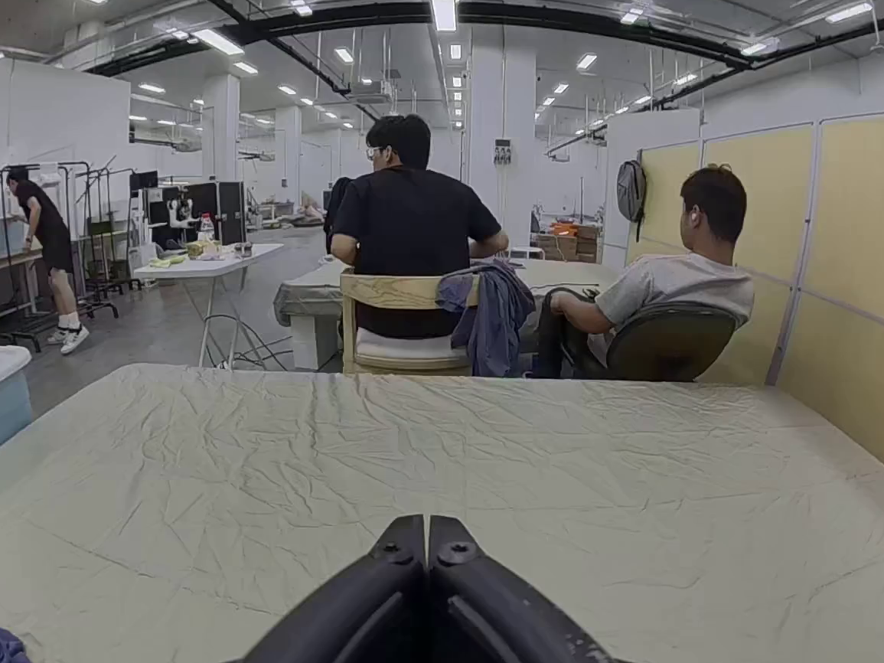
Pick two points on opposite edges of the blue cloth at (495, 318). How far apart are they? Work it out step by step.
Actual size: about 27.8 cm
Endpoints: (451, 334), (534, 306)
Size in pixels = sqrt((534 - 451)^2 + (334 - 306)^2) = 88 px
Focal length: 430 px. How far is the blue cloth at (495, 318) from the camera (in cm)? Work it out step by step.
Depth = focal length * actual size / size in pixels = 430 * 27.8 / 88 = 135.8 cm
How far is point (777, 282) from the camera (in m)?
1.424
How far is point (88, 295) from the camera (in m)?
3.650
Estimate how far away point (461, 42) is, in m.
5.953
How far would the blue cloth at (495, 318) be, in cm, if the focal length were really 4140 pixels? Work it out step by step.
Depth = focal length * actual size / size in pixels = 4140 * 27.8 / 88 = 1307.9 cm
